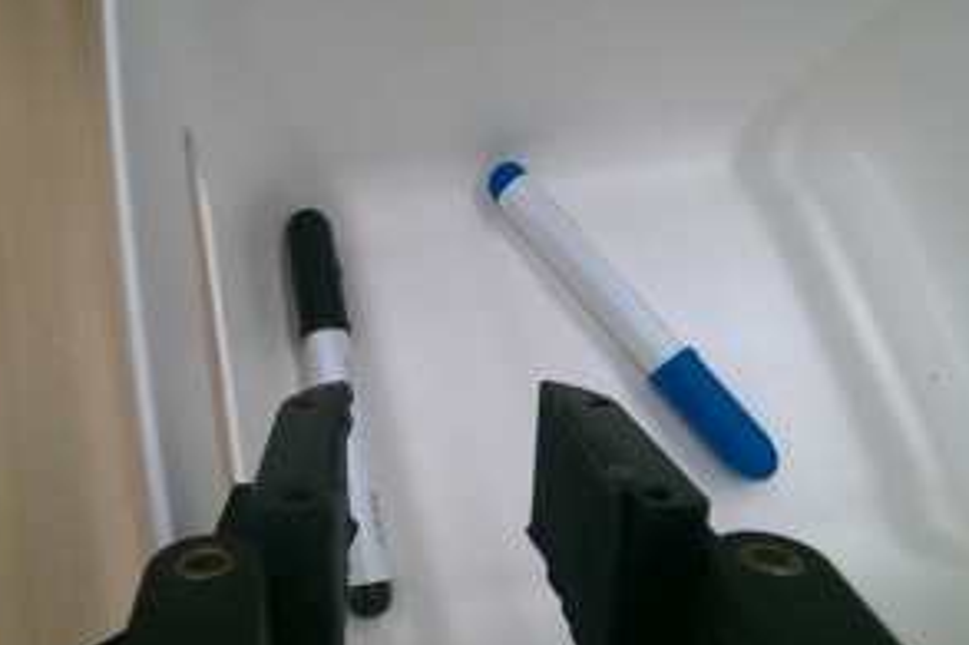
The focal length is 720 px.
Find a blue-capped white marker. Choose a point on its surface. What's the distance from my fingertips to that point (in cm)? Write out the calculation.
Where the fingertips would meet: at (439, 432), depth ~ 11.2 cm
Blue-capped white marker: at (633, 325), depth ~ 24.8 cm
Ahead = object depth - fingertip depth = 24.8 - 11.2 = 13.6 cm
Right of the fingertips ~ 7.8 cm
Down from the fingertips ~ -2.9 cm
Distance = sqrt(ahead**2 + right**2 + down**2) = sqrt(13.6**2 + 7.8**2 + (-2.9)**2) = 15.9 cm
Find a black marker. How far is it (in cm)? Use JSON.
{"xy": [315, 279], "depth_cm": 23.2}
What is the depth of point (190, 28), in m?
0.152
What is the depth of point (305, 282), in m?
0.232
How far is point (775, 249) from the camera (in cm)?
26.0
